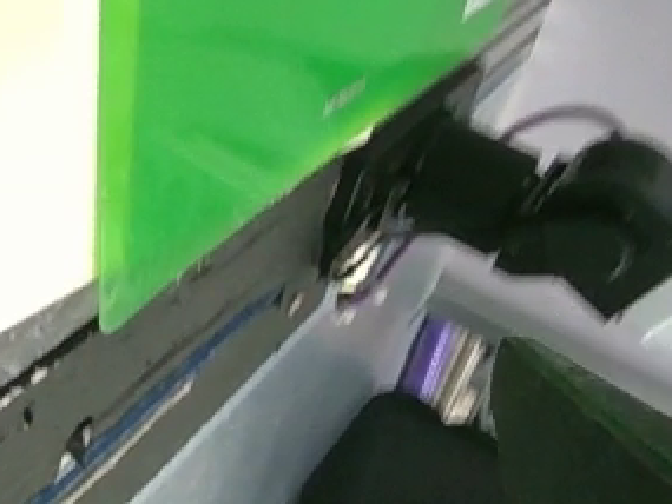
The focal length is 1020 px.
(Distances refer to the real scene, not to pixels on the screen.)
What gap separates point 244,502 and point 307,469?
182 mm

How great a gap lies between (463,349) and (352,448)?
19.7 centimetres

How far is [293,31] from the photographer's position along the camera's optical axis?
293 mm

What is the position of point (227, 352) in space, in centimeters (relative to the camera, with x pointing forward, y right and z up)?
(42.8, -4.7, -4.2)

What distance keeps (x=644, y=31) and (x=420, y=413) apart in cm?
36.9

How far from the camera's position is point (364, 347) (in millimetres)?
753

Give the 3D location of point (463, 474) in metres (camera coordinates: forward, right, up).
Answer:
(0.861, 0.101, -0.183)

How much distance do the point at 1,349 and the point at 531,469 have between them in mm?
162

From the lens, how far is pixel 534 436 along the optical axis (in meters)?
0.129

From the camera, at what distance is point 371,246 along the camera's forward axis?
20.46 inches

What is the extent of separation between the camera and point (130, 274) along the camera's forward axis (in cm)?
27.9

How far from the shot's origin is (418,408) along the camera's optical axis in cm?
92.6

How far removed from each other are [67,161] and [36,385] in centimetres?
8.0

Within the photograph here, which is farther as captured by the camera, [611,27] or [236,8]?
[611,27]

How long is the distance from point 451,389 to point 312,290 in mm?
534

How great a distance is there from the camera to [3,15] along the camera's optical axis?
183 millimetres

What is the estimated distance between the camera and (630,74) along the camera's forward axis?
0.809 meters

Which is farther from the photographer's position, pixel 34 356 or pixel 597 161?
pixel 597 161

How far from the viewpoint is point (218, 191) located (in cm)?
30.2

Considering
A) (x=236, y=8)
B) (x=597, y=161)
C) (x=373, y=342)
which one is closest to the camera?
(x=236, y=8)

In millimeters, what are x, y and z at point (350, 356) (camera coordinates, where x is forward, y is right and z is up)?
(718, 7, -73)

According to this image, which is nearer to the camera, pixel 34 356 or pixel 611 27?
pixel 34 356

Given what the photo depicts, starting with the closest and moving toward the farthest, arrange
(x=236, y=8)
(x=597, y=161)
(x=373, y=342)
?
(x=236, y=8)
(x=597, y=161)
(x=373, y=342)
